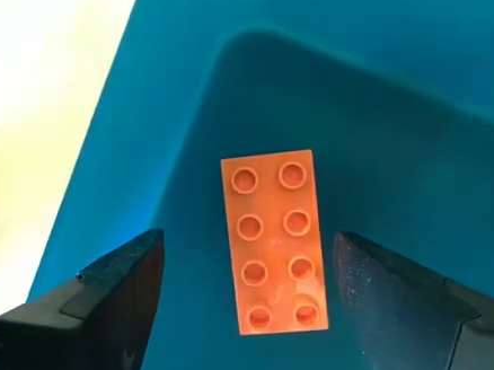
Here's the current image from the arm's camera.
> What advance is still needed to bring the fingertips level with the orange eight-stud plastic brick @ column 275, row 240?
I'd say 7 mm.
